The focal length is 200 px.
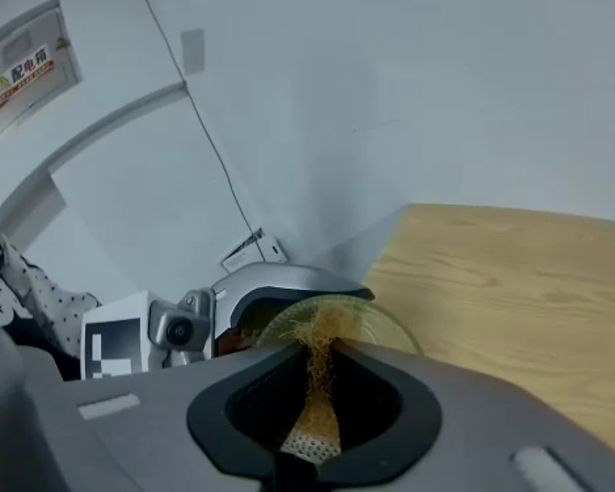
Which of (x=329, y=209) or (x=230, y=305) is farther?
(x=329, y=209)

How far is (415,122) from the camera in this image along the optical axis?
1.276ft

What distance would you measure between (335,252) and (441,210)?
21.05 inches

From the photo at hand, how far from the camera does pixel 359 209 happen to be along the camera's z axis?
0.679 m

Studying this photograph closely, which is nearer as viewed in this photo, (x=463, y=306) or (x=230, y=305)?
(x=230, y=305)

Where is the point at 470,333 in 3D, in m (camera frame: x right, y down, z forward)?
(0.248, 0.138, 0.236)

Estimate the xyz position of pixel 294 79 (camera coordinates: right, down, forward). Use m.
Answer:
(-0.045, -0.500, 0.489)

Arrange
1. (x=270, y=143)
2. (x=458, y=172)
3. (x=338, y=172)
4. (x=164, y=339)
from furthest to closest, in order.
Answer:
(x=270, y=143) > (x=338, y=172) > (x=458, y=172) > (x=164, y=339)

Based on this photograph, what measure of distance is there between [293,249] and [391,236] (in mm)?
668

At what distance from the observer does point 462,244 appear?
1.163 ft

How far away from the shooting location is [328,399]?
9.7 cm

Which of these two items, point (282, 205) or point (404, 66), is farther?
point (282, 205)

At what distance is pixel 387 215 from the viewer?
2.051 feet

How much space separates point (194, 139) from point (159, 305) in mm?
897

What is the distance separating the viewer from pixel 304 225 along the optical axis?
3.038 ft

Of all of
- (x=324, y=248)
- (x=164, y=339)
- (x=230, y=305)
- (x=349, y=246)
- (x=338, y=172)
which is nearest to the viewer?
(x=164, y=339)

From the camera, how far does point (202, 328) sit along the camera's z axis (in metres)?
0.111

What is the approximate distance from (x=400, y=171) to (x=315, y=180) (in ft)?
1.043

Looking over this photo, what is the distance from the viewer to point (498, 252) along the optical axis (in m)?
0.301

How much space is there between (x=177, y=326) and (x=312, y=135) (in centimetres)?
64.6

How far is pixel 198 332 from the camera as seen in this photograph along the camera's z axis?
4.26 inches

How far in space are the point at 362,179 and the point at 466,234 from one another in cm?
34.3

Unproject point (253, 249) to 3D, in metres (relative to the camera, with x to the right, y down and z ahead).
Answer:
(-0.265, 0.020, 0.962)
